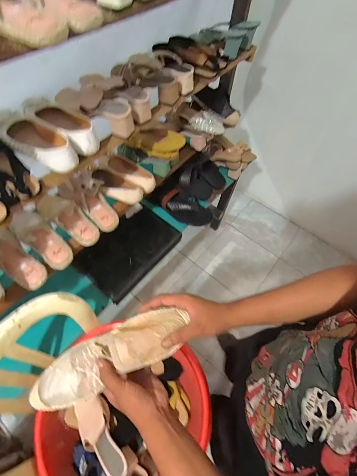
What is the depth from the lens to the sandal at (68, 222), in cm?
74.4
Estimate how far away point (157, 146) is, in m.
0.801
